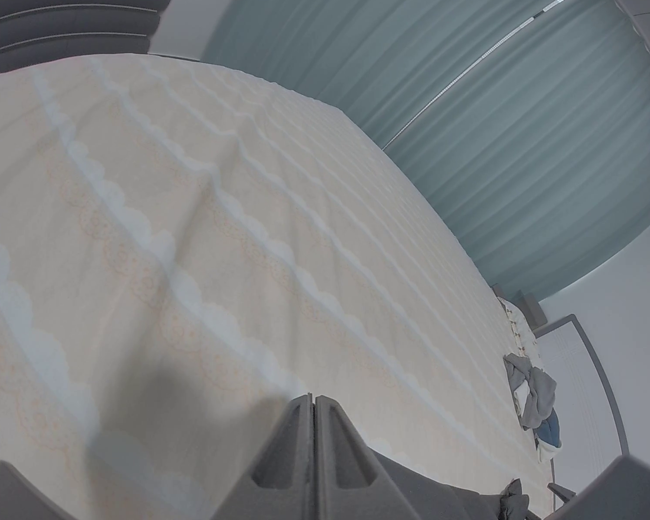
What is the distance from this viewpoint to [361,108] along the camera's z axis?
4.147ft

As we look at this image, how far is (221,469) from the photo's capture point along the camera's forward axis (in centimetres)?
6.8

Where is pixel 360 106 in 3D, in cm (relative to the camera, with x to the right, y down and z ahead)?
(22.5, -95.4, 125.8)

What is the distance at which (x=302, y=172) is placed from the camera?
0.292 metres

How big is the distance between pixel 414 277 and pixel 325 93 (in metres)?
1.458

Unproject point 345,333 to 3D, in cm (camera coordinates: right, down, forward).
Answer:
(1.7, 5.8, 17.3)

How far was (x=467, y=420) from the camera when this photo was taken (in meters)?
0.229

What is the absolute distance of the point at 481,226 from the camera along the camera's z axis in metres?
1.335

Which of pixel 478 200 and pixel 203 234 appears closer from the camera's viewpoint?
pixel 203 234

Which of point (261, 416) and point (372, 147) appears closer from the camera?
point (261, 416)

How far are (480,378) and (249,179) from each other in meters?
0.484

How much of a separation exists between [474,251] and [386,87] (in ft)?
3.944

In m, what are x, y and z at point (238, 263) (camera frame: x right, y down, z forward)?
(-0.057, 0.001, 0.143)

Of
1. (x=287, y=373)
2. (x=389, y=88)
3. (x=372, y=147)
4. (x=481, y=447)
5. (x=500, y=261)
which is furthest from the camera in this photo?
(x=500, y=261)

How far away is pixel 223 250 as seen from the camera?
0.140 m

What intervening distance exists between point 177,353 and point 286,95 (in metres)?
0.677

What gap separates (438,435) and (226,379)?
8.73 inches

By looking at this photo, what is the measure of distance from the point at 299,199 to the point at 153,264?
170mm

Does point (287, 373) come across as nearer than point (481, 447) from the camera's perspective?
Yes

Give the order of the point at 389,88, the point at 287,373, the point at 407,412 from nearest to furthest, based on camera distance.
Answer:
the point at 287,373 < the point at 407,412 < the point at 389,88

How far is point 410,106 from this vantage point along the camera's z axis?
116.7cm

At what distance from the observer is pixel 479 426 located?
0.791ft

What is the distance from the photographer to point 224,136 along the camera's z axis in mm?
222
